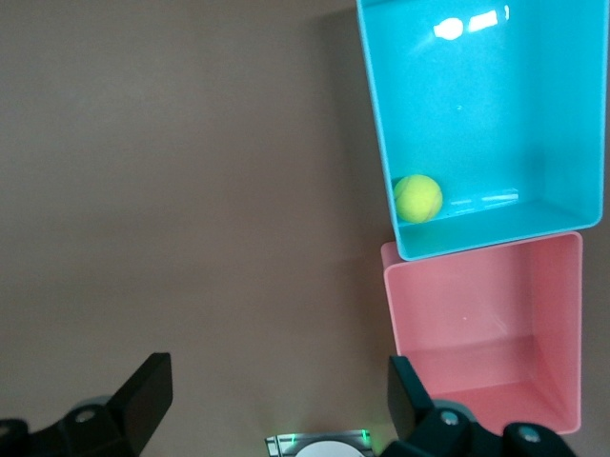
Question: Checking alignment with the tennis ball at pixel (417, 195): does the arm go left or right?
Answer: Right

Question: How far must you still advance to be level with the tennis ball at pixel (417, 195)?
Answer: Roughly 32.5 centimetres

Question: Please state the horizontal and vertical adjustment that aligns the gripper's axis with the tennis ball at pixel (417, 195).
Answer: Right: 15.8 centimetres; up: 6.7 centimetres

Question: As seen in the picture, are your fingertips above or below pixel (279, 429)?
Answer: Above

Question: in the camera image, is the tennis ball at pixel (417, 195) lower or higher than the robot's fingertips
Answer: Higher

